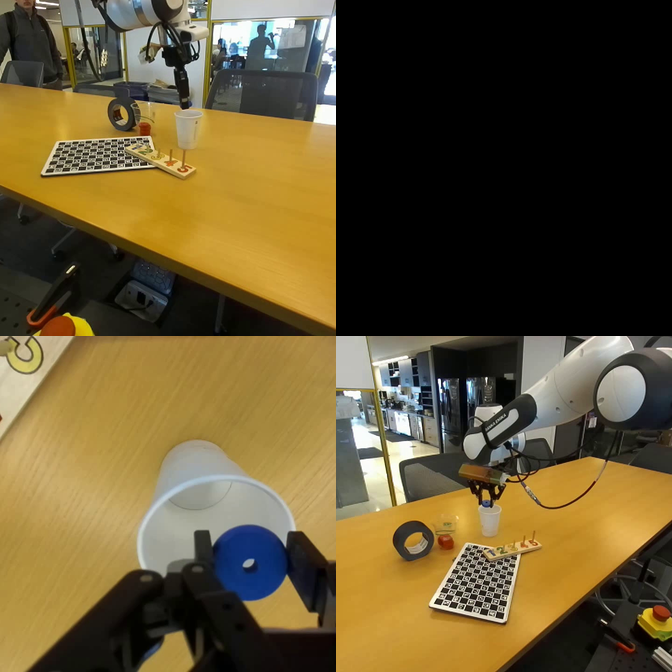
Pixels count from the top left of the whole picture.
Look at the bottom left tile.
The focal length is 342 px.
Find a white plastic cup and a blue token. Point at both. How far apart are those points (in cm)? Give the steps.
White plastic cup: pixel (193, 459), depth ≈ 21.1 cm
Blue token: pixel (247, 543), depth ≈ 16.2 cm
Difference across the image ≈ 5.3 cm
Depth difference = 21.1 − 16.2 = 4.9 cm
Distance = √(difference across the image² + depth difference²) = √(5.3² + 4.9²) = 7.2 cm
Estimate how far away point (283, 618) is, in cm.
38.2
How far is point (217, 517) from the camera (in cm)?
28.2
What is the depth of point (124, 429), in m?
0.262
